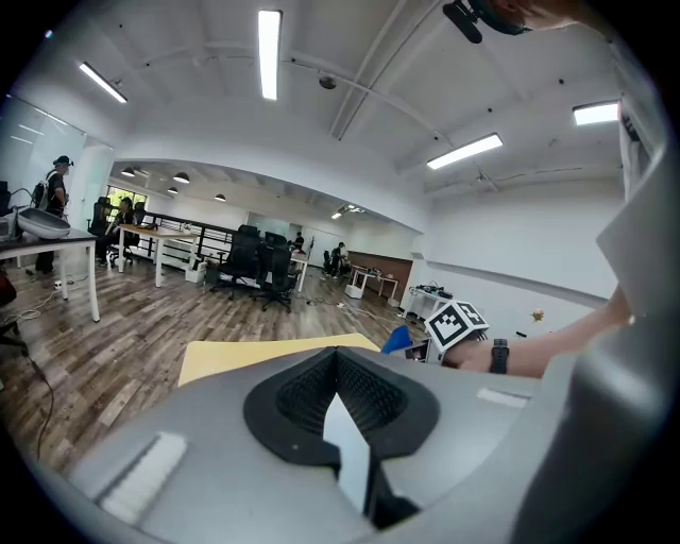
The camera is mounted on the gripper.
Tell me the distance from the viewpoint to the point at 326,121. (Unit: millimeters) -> 2531 mm
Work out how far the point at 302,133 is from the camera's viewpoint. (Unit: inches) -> 103.6 in
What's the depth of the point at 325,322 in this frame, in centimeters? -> 237.4 cm
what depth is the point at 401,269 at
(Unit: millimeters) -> 4762 mm
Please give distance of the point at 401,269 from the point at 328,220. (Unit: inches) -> 112.7 in
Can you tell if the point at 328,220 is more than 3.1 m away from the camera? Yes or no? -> yes
